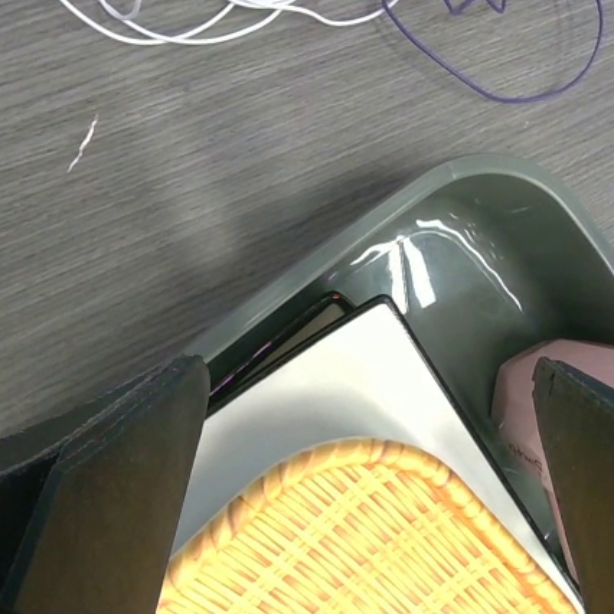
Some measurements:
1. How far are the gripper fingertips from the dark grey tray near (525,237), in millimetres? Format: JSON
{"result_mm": 155}
